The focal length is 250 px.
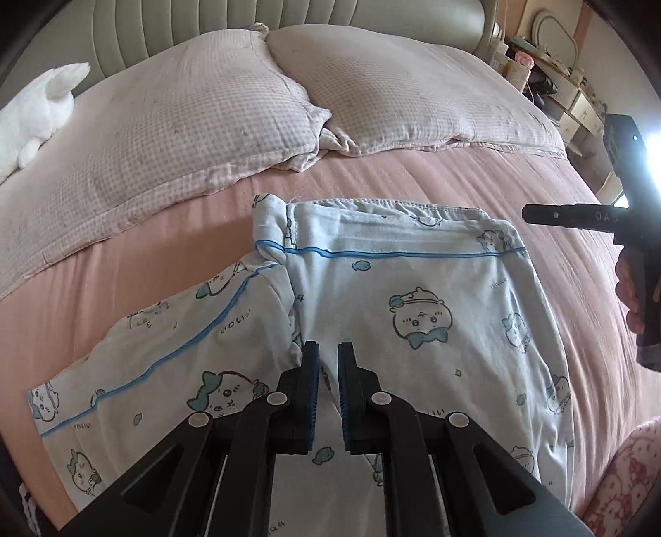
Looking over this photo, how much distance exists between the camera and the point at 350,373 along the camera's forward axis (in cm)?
9.6

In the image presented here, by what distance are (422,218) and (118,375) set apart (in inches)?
9.83

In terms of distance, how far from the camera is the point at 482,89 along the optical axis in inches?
11.69

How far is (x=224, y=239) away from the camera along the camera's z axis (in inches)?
6.52

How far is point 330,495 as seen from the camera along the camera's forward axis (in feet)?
0.318

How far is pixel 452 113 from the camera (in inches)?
9.30

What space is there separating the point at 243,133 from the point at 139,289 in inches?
5.55

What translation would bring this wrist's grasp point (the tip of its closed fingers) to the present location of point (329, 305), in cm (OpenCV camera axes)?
(0.2, -2.0, 2.1)

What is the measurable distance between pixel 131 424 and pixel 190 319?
0.279 ft

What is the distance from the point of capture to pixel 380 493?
0.097 metres

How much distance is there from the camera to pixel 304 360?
104mm

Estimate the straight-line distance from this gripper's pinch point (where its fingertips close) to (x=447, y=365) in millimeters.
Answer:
75

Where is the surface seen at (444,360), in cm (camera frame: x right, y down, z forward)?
(7.1, 4.8, 13.6)

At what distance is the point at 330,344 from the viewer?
0.141 meters

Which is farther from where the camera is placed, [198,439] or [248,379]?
[248,379]

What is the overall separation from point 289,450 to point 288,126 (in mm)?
215

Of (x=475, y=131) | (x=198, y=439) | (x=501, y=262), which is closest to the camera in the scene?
(x=198, y=439)

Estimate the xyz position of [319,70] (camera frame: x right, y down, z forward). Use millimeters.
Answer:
(-7, -255, 230)

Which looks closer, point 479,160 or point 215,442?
point 215,442

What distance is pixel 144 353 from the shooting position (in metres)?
0.125

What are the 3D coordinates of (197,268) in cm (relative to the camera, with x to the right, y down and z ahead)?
(-8.5, -0.8, 15.3)

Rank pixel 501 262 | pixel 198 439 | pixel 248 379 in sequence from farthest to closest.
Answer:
pixel 501 262 > pixel 248 379 > pixel 198 439

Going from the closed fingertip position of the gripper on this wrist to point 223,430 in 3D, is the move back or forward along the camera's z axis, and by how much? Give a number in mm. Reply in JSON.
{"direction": "back", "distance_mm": 63}

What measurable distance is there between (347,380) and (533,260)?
229 mm

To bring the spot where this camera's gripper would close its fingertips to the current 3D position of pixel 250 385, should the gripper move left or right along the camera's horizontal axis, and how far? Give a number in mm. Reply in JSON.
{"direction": "left", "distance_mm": 39}

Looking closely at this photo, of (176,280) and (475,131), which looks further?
(475,131)

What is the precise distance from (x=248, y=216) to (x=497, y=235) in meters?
0.206
